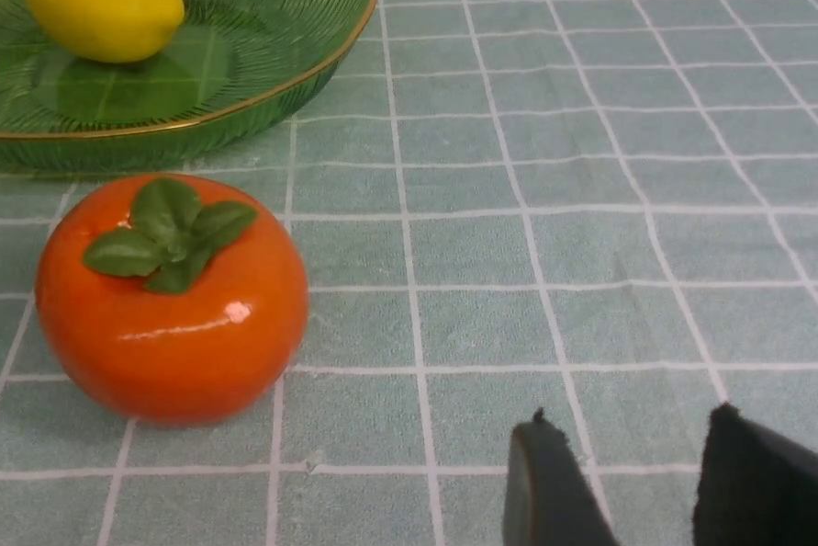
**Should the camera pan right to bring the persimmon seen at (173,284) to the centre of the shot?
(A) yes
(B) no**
B

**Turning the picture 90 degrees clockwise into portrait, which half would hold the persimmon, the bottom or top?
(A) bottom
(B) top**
B

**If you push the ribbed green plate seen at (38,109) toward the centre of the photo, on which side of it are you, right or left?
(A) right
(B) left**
B

